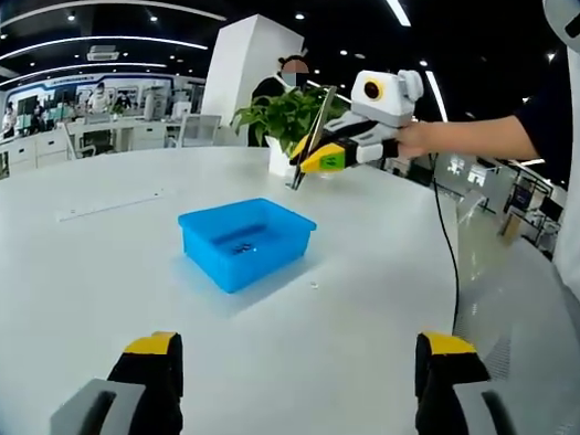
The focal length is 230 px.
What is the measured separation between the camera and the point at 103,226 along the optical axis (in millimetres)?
302

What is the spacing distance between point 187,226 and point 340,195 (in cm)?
54.8

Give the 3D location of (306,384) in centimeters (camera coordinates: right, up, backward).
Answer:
(1.3, -14.3, -16.3)

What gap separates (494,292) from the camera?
24.5 cm

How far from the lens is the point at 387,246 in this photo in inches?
17.83

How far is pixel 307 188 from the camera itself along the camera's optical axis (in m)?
0.732

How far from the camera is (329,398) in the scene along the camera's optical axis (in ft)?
0.497

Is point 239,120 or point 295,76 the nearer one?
point 239,120

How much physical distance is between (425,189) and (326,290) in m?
1.559

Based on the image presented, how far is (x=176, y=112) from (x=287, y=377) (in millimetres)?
3805

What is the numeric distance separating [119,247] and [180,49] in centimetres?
603.1

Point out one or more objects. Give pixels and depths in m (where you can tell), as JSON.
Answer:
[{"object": "broad white table", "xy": [72, 285]}, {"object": "white column", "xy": [242, 70], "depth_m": 2.748}]

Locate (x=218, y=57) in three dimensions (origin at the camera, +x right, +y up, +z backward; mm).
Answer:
(-1176, 2606, -3022)

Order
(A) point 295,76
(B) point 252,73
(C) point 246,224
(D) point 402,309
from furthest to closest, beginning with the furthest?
(B) point 252,73, (A) point 295,76, (C) point 246,224, (D) point 402,309

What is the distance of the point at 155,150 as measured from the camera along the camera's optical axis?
89.6 cm

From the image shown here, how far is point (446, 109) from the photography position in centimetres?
392.7

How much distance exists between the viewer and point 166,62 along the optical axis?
424.8cm

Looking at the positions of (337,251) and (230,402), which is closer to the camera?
(230,402)
